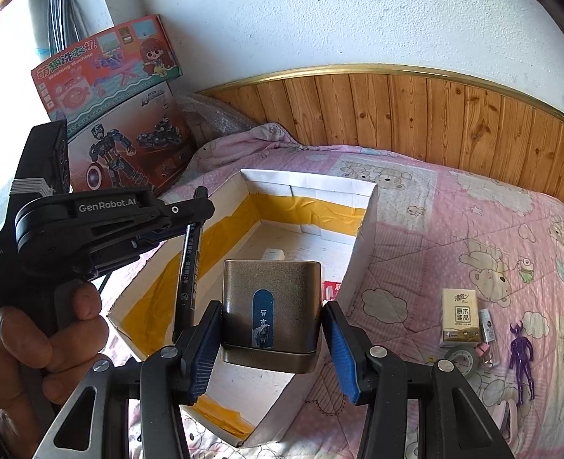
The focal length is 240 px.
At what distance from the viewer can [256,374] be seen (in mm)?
254

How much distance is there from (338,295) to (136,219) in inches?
6.05

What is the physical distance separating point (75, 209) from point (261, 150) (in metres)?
0.638

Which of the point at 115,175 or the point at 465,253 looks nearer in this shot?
the point at 465,253

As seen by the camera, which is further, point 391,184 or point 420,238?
point 391,184

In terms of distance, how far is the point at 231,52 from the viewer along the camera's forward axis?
549 mm

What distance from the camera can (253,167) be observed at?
2.112 feet

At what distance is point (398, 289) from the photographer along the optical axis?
0.294m

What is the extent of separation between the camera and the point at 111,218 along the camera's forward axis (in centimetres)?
9.7

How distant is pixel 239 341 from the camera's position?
98mm

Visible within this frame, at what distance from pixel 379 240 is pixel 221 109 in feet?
1.988

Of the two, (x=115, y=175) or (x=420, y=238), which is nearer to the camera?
(x=420, y=238)

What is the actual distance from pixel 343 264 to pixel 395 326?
0.123 metres

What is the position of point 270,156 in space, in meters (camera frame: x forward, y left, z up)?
(0.667, 0.031, 0.209)

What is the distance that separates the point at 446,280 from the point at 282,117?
0.586 meters

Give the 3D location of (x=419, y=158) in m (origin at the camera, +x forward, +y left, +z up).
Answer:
(0.511, -0.344, 0.181)

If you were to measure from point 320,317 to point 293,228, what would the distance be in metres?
0.317

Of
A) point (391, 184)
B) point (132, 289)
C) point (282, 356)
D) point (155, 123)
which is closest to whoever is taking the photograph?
point (282, 356)

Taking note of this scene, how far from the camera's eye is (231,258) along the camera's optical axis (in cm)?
40.4

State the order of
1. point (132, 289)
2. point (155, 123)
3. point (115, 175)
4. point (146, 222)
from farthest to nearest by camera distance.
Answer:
point (155, 123) → point (115, 175) → point (132, 289) → point (146, 222)

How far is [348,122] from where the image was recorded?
1.821 feet

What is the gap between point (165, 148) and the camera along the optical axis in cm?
69.3

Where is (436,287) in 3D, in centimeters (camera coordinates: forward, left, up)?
(27.7, -21.8, -7.7)
